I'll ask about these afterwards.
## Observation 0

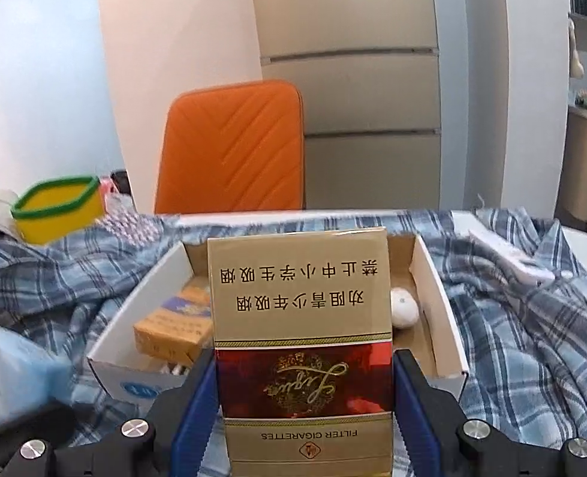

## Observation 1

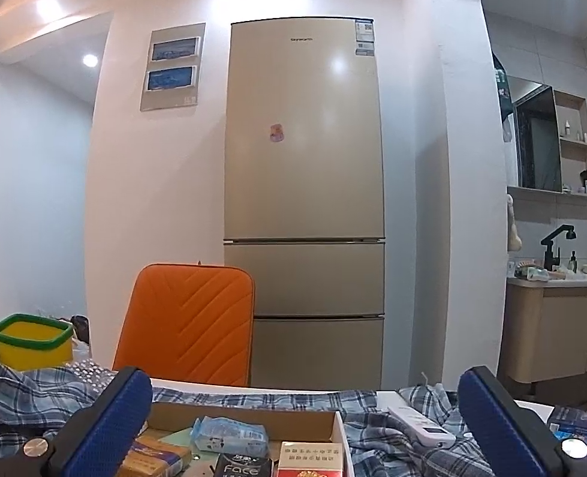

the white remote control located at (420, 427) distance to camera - 34.5 cm
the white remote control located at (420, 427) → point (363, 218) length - 86.3 cm
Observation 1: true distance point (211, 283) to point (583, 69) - 243.7 cm
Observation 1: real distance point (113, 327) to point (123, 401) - 196.3 cm
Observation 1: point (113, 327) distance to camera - 176.6 cm
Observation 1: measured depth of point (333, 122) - 117.3 cm
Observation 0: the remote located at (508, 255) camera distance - 30.4 cm
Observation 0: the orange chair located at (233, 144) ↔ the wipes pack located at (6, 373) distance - 65.3 cm
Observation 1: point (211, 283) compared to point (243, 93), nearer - point (211, 283)
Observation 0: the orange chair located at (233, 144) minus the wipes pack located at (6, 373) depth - 61.1 cm
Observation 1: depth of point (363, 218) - 116.1 cm
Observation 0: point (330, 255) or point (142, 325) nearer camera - point (330, 255)
